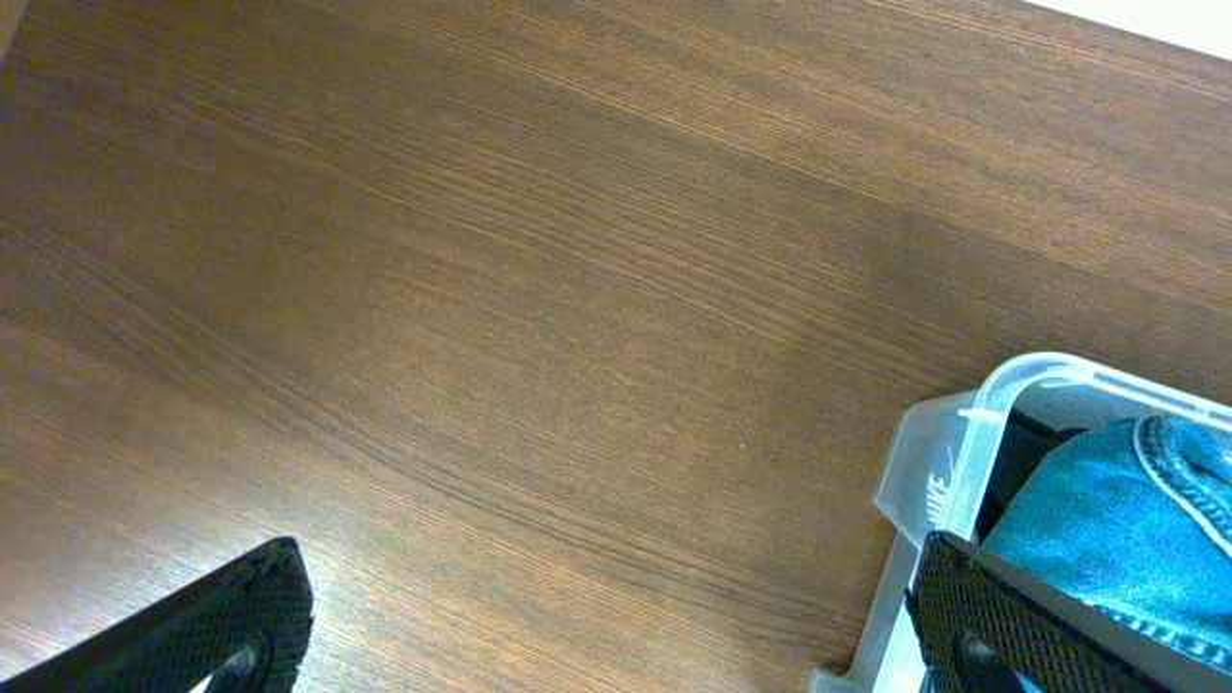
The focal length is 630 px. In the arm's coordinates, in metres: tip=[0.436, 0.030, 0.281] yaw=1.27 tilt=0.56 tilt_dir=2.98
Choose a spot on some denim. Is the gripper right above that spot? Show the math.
Denim: pixel (1113, 528)
Spot straight below the gripper: (654, 447)
Gap right in the picture ≈ 0.182 m
Gap up in the picture ≈ -0.020 m
Picture right, in the arm's axes = (cos(yaw), sin(yaw)) = (cos(1.27), sin(1.27)) = (0.296, 0.955)
Picture up, in the arm's axes = (-sin(yaw), cos(yaw)) = (-0.955, 0.296)
Move = gap right · picture right + gap up · picture up = 0.182 · (0.296, 0.955) + (-0.020) · (-0.955, 0.296) = (0.073, 0.168) m
Target = tip + move = (0.436, 0.030) + (0.073, 0.168) = (0.509, 0.198) m
Distance to move = √(0.073² + 0.168²) = 0.183 m
Lined up (within 0.02 m)? 0.183 ≥ 0.02, so no
